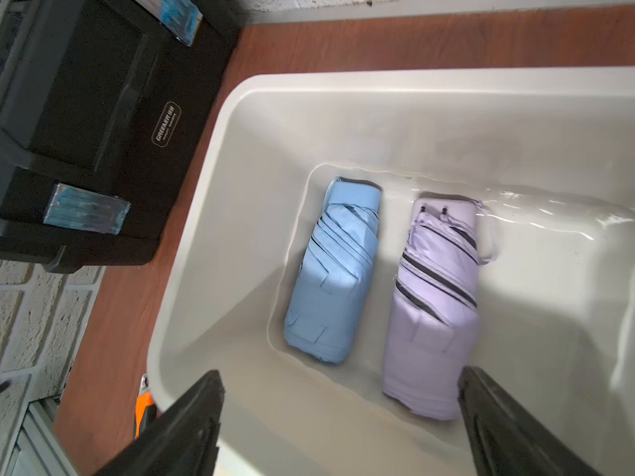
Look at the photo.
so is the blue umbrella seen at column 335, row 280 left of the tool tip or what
Yes.
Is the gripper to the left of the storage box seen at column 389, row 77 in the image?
Yes.
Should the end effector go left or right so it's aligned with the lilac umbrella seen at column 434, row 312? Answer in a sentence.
The lilac umbrella seen at column 434, row 312 is positioned to the gripper's right.
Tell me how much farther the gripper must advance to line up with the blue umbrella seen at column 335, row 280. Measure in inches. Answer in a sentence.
Depth-wise, along the approach, the blue umbrella seen at column 335, row 280 lies in front of the fingers by 5.5 in.
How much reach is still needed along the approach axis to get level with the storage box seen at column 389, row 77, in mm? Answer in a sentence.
The along-axis distance from the fingertips to the storage box seen at column 389, row 77 works out to 104 mm.
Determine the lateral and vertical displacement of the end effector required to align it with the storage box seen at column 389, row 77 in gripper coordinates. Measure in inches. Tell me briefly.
Move 0.9 in right and 3.7 in up.
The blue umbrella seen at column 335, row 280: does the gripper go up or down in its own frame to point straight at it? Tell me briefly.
You'd move down.
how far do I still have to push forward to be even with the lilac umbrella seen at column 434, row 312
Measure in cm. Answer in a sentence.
The approach depth from the fingertips to the lilac umbrella seen at column 434, row 312 is about 9.7 cm.
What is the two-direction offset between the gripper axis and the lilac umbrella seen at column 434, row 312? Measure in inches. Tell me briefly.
Move 2.7 in right and 2.2 in down.
